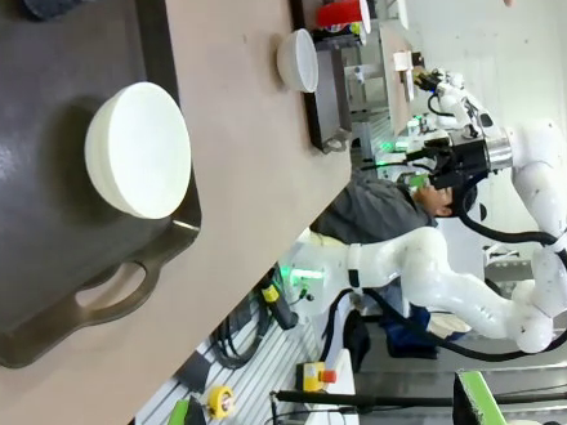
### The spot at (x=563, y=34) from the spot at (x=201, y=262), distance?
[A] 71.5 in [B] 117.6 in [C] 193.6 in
C

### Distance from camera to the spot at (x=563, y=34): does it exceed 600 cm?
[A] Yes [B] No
B

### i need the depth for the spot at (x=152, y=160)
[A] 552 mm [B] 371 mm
B

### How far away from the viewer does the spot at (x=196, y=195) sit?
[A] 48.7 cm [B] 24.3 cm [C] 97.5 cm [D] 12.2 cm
A

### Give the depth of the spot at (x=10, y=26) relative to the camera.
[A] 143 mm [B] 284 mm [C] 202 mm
B

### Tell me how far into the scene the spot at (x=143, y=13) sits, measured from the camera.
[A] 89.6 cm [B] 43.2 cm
B

